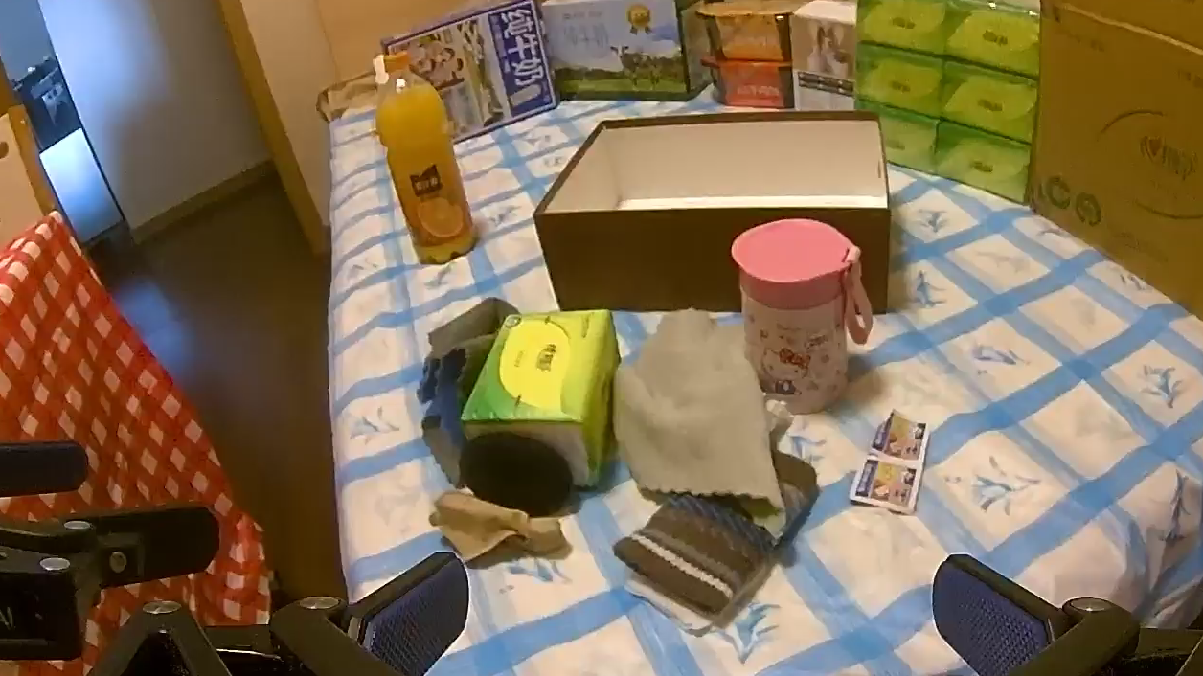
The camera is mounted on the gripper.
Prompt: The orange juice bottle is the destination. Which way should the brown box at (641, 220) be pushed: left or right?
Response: Left

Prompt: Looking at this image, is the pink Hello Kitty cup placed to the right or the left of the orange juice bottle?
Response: Right

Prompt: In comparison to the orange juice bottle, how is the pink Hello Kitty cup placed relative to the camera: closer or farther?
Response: Closer

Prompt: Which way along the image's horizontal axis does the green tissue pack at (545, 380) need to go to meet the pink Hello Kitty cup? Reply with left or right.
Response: Right

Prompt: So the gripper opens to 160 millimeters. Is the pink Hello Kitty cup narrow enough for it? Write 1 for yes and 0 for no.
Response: 1

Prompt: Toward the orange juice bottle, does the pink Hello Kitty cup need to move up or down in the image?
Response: Up

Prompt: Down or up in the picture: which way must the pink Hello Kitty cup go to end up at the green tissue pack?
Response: Down

